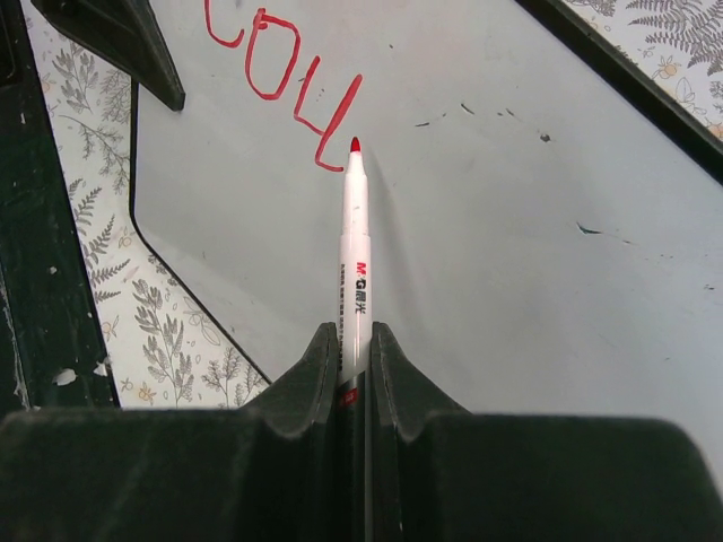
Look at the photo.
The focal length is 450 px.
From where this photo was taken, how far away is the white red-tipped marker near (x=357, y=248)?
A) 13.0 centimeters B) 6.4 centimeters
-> A
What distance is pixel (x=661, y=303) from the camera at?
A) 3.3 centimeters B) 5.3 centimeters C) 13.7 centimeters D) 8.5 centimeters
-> C
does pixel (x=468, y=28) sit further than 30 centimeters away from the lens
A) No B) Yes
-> A
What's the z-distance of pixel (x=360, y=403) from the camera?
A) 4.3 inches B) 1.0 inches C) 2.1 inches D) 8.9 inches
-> A
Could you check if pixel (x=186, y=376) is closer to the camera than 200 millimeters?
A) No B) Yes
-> A
